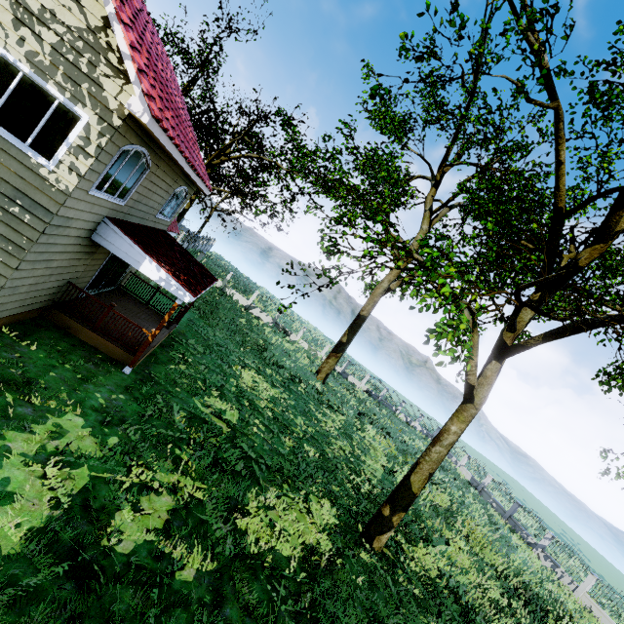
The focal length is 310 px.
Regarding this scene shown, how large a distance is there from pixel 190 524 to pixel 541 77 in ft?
40.3

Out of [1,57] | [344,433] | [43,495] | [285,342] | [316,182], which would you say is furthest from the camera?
[285,342]

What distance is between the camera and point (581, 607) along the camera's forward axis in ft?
66.0

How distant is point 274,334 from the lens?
1154 inches

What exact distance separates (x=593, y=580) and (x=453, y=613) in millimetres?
19931

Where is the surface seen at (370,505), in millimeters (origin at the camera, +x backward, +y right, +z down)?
(-12914, 2442, 8011)

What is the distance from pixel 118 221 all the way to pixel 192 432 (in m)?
6.66

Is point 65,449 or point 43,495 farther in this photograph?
point 65,449

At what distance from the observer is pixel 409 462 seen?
22891 mm

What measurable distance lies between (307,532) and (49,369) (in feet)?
26.7

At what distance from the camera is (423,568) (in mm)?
11484

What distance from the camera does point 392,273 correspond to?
25062mm

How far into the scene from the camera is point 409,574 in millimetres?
10594

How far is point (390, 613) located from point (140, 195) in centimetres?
1397

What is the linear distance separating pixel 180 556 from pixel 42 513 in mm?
2490

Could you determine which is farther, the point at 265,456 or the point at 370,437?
the point at 370,437

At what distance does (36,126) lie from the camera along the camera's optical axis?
645 cm

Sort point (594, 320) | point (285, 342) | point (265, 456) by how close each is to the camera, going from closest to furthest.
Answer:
point (594, 320), point (265, 456), point (285, 342)

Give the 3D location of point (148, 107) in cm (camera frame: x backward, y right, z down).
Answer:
(-643, -337, -421)

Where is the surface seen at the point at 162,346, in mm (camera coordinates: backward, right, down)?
(-12781, -6131, 1418)

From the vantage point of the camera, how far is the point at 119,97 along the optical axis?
6547 mm

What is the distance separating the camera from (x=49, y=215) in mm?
6734
